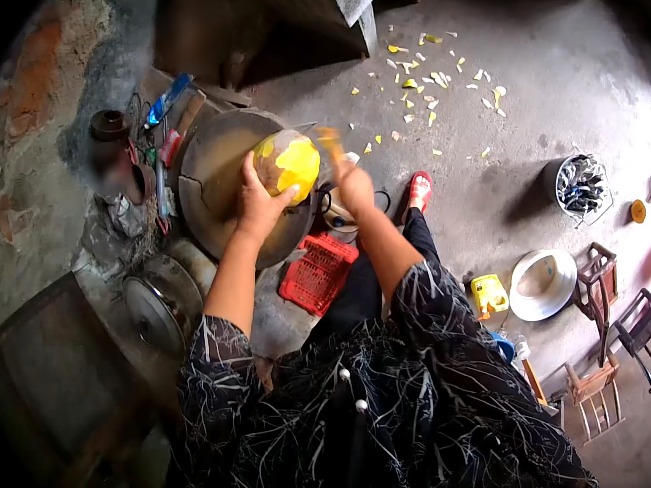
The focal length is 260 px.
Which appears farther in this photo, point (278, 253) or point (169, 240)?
point (169, 240)

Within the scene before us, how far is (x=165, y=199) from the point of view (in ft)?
2.079

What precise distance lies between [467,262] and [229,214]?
1.081 m

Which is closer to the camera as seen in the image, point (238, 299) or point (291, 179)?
point (238, 299)

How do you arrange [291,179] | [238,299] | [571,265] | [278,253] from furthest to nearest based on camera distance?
[571,265], [278,253], [291,179], [238,299]

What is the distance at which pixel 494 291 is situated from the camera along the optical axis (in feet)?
3.216

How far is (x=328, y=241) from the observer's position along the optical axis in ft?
4.018

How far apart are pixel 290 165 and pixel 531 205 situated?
3.787 feet

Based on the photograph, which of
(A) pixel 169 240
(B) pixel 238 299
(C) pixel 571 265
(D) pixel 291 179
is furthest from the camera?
(C) pixel 571 265

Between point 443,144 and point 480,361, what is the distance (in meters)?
1.000

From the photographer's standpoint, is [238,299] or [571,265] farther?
[571,265]

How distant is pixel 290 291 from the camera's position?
52.15 inches

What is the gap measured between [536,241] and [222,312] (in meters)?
1.358

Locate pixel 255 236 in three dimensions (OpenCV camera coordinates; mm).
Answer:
(-102, -11, 372)

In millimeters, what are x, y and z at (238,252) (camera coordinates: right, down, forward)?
(-124, 12, 355)

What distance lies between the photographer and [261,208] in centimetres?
37.9

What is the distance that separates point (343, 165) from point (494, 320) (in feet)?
4.253

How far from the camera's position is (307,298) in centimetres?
140.1

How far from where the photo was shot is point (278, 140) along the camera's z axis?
15.45 inches

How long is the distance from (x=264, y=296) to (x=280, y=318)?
5.72 inches

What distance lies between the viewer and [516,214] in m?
0.974

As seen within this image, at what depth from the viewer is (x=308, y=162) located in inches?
16.05

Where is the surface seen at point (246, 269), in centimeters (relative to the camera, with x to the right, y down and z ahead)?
(-11.2, 3.5, 35.6)
